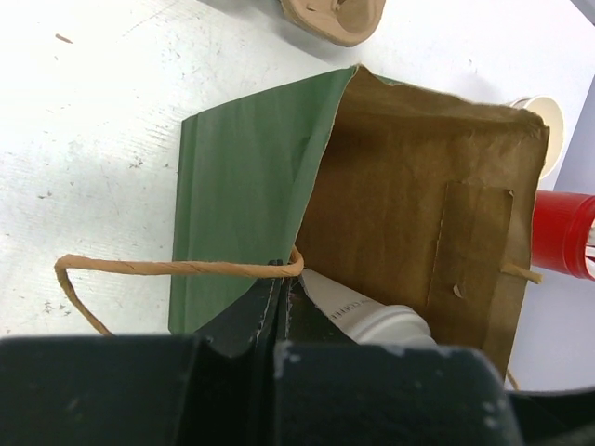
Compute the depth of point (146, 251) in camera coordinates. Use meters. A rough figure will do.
0.35
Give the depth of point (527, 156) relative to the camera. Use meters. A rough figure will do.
0.19
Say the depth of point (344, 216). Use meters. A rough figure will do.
0.27
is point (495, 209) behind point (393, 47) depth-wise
nope
